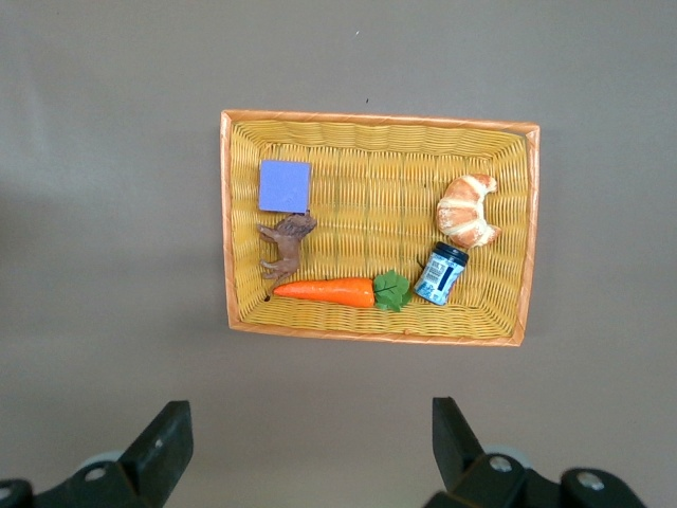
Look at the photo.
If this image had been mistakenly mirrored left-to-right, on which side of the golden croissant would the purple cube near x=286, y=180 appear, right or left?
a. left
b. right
b
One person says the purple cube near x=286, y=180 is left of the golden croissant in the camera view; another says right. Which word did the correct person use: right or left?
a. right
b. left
b
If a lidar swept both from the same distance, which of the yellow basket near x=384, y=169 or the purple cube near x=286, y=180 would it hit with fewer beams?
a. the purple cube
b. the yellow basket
a
